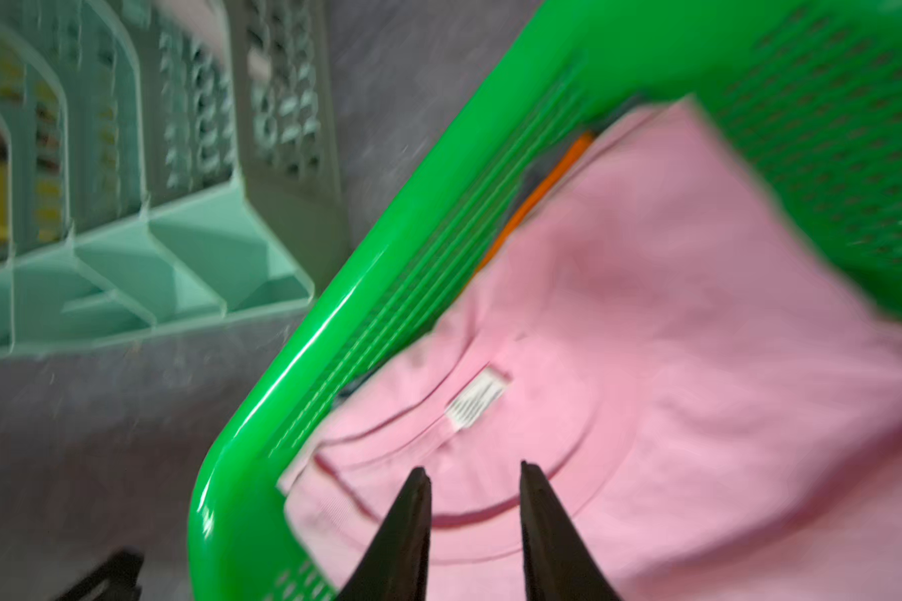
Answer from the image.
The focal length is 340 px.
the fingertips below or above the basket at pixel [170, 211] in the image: below
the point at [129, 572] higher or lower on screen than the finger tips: lower
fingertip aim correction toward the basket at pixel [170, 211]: left: 18.7 cm; up: 3.8 cm
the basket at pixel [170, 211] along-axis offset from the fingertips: 14.3 cm
